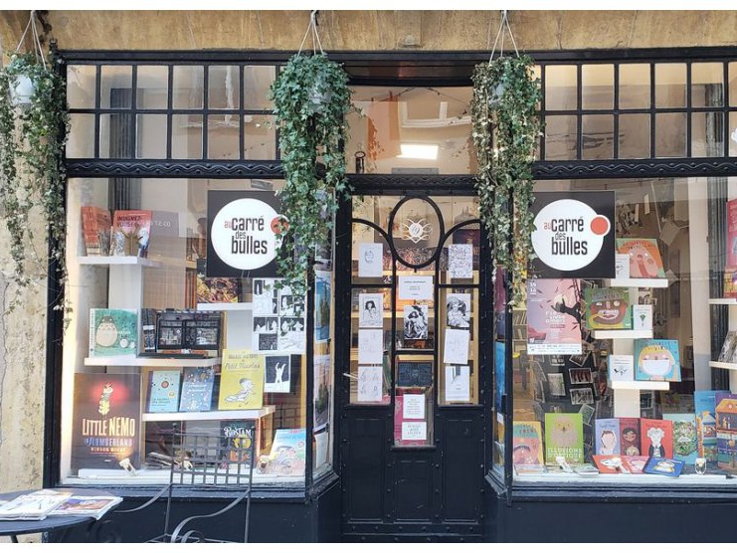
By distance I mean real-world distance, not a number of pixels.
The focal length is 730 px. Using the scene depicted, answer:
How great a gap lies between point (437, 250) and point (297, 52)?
5.37 ft

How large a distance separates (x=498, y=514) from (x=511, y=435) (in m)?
0.52

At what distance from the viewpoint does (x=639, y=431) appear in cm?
482

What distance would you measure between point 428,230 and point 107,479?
108 inches

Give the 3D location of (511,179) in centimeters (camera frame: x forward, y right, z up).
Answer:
(450, 89, 60)

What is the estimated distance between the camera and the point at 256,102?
197 inches

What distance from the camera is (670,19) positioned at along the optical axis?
15.1 ft

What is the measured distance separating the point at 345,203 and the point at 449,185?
748 mm

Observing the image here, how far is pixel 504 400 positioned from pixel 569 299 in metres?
0.80

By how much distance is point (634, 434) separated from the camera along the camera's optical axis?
15.8 ft

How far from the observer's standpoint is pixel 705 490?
4534 mm

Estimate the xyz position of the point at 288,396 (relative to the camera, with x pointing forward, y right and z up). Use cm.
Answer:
(509, -54, -82)

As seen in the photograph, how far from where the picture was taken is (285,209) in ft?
15.1

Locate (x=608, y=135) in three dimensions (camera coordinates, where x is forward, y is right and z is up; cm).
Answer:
(473, 159, 94)

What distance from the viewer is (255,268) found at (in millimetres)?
4944

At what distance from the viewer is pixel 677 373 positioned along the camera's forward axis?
4785mm

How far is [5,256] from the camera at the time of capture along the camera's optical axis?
5.08m

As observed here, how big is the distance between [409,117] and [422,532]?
2962mm
